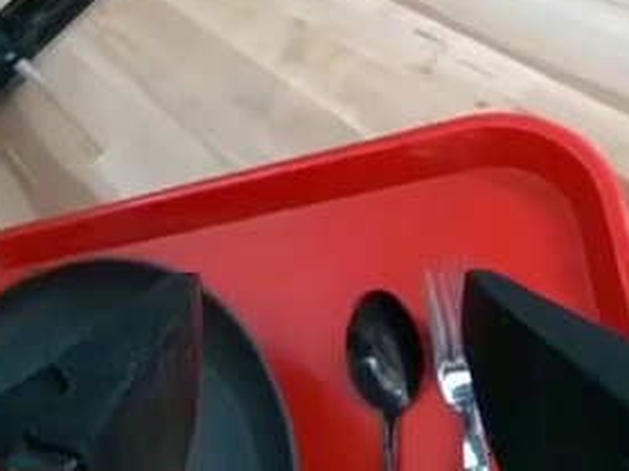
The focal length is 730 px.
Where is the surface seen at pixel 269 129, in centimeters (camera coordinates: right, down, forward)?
(-3.0, -7.0, 47.6)

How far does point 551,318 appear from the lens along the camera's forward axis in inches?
3.55

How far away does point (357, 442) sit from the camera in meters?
0.357

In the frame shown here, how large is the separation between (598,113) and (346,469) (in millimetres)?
222

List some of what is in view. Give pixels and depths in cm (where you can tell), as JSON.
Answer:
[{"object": "pink-handled fork", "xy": [458, 388]}, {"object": "spoon", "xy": [386, 366], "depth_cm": 35.2}]

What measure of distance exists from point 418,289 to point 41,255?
10.66 inches

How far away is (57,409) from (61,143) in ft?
1.735

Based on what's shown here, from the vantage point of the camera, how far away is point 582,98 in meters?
0.396

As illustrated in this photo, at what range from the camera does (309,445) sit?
36.5 cm

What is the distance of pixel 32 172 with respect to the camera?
0.554 metres

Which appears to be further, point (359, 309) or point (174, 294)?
point (359, 309)

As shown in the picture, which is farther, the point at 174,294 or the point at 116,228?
the point at 116,228

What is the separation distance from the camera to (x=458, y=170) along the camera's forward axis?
1.328ft

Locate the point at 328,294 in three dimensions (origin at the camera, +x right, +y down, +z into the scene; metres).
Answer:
(0.007, 0.031, 0.401)

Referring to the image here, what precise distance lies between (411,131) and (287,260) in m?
0.101

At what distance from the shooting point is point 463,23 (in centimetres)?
45.3

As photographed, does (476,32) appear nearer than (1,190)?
Yes

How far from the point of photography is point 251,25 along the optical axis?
20.96 inches
